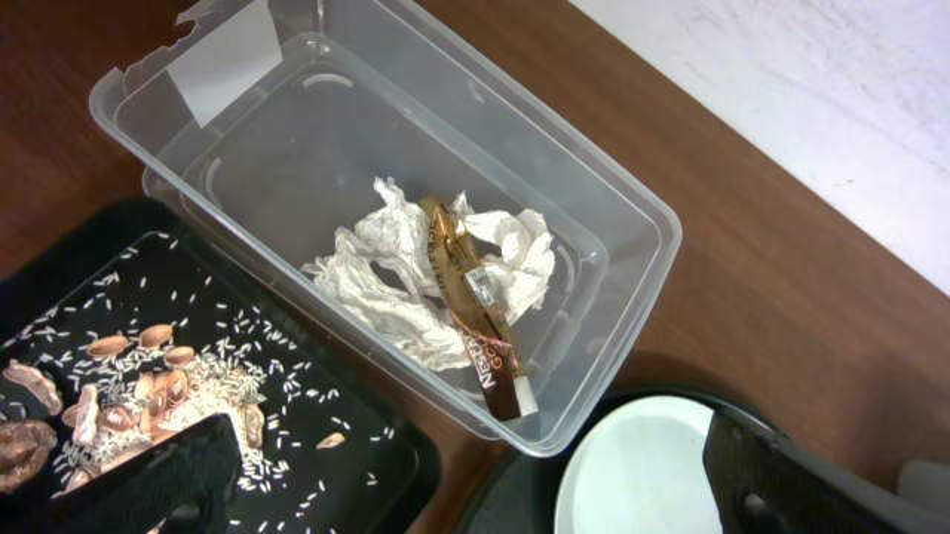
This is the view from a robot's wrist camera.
Relative to the gripper, how far over to the left or right is the pale plate at x=634, y=484, in centimeters? No need to be exact. Answer: 12 cm right
Lateral shift needed to align the end effector with the black tray at x=377, y=473, in centimeters? No need to be exact. Answer: 7 cm left
What's the approach distance from the fingertips to the black tray at x=377, y=473, in centimeters? No need to be exact. Answer: about 16 cm
Am I supposed to move up or down in my camera frame to point at the pale plate at x=634, y=484? Answer: down
How far forward along the gripper's axis does the pale plate at x=634, y=484 sit relative to the gripper's fingertips, in centimeters? No need to be exact. Answer: about 19 cm
